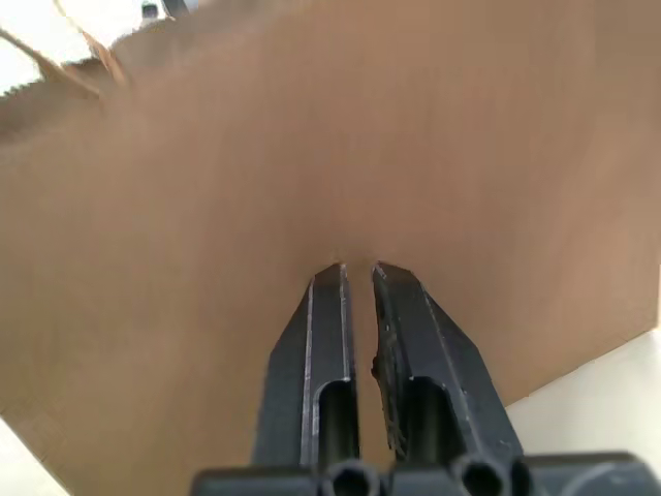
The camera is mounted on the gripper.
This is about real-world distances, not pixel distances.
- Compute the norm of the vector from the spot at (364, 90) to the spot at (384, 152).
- 0.015 meters
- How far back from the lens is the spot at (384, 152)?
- 0.095 meters
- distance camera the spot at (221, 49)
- 0.080 meters
